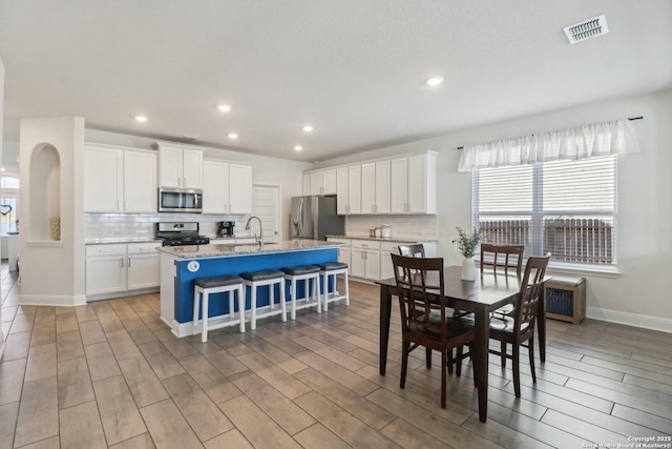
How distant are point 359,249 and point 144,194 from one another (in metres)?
3.85

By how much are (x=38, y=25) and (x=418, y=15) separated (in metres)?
2.77

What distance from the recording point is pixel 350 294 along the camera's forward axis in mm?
5305

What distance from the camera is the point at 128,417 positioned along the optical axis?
2057 mm

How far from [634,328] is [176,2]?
5.40 meters

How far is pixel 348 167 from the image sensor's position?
670 cm

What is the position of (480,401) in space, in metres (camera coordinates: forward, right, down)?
(2.03, 0.90, 1.10)

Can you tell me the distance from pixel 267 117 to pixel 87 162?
2.78 m

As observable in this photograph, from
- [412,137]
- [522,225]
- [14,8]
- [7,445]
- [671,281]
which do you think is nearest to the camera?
[7,445]

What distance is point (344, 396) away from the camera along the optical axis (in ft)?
7.55

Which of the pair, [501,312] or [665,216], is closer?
[501,312]

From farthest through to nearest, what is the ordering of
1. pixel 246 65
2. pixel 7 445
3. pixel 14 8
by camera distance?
pixel 246 65 → pixel 14 8 → pixel 7 445

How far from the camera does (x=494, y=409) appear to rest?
215 cm

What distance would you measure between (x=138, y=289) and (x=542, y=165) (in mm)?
6304

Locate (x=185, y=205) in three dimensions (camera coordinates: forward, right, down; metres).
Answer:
(5.67, -2.63, -0.33)

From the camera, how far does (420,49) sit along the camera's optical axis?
2.70 metres

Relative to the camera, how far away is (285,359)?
2.92m

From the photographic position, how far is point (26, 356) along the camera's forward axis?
9.58 feet

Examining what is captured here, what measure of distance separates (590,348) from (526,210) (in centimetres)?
204

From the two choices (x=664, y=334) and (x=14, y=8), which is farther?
(x=664, y=334)

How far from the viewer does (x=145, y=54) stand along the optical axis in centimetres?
279

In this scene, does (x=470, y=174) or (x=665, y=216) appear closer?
(x=665, y=216)

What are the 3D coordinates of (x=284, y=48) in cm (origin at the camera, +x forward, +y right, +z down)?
(270, -43, -146)
